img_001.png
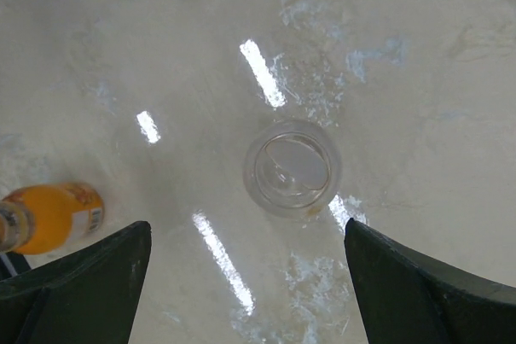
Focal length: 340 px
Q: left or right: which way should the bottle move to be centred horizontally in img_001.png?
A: Right
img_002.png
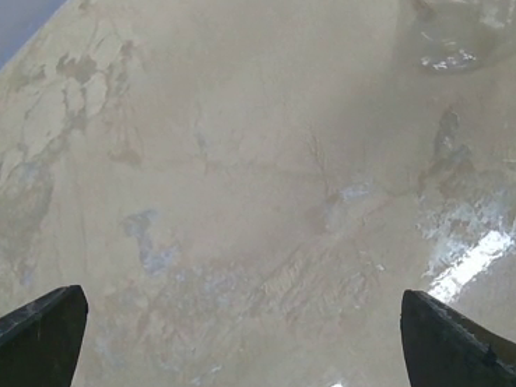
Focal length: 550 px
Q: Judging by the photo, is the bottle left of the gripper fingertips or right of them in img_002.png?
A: Right
